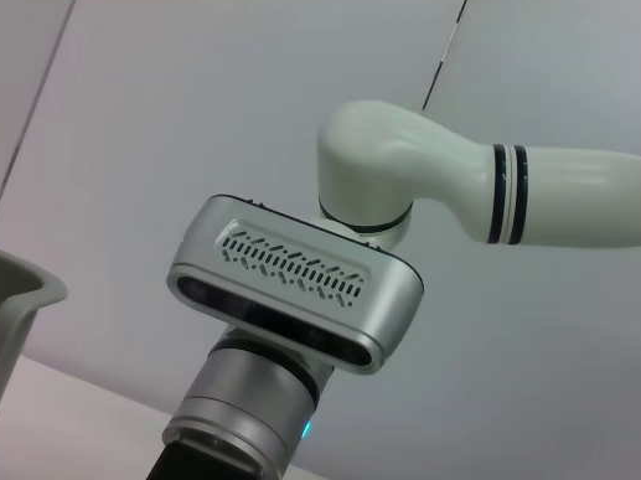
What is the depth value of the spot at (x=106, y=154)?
79.5 cm.
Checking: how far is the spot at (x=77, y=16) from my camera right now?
78.9 cm.
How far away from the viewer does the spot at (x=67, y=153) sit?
79.5 cm.
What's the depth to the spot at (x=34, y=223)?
79.8 cm.
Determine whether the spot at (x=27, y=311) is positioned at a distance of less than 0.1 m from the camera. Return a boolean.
False
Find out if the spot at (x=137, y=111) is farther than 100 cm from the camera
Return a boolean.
False
